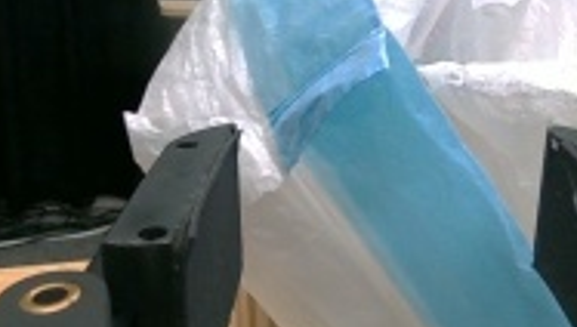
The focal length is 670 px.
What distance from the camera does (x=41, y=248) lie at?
1.943 m

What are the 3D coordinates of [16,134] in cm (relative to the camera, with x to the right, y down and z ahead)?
(-82.0, -9.0, 207.6)

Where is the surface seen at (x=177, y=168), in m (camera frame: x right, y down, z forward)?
(-0.015, 0.001, 0.091)

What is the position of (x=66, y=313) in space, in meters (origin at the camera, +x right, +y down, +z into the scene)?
(-0.022, 0.015, 0.067)

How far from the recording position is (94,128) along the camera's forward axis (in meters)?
2.126

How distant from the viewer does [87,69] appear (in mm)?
2065

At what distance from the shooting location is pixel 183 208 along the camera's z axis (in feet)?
0.261

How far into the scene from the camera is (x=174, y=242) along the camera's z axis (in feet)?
0.236

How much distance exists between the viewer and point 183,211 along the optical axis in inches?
3.10

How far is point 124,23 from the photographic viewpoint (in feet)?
6.710

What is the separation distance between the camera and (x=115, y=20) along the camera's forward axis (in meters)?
2.038

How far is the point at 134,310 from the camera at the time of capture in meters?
0.073
